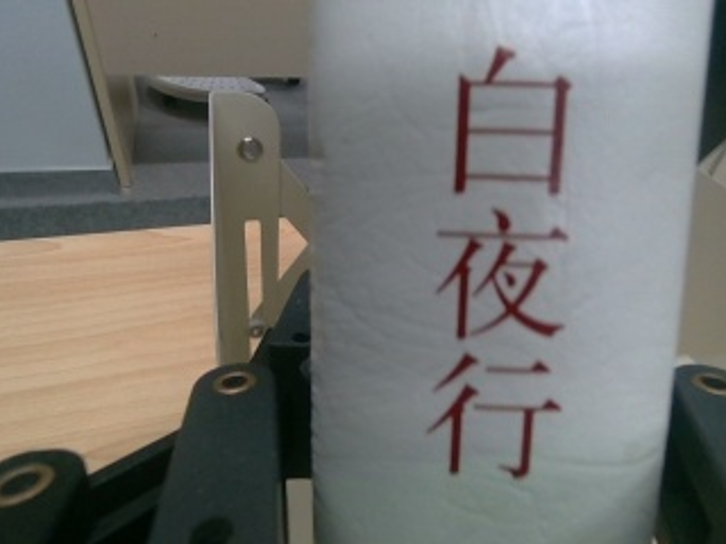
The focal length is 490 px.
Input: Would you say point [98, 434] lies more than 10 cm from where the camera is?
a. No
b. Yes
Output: b. Yes
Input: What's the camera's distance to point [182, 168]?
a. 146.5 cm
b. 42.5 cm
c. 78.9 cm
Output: a. 146.5 cm
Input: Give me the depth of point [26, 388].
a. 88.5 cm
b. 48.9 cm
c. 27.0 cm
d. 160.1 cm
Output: c. 27.0 cm
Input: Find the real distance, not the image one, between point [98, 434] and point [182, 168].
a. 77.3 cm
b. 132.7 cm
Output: b. 132.7 cm
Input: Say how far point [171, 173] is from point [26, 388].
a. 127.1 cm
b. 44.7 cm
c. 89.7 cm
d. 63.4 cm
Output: a. 127.1 cm
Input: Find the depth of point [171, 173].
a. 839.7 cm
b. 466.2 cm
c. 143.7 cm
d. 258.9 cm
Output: c. 143.7 cm
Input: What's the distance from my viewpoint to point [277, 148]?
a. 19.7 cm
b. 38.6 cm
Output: a. 19.7 cm
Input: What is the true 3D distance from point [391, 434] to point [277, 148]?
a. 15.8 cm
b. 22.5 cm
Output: a. 15.8 cm
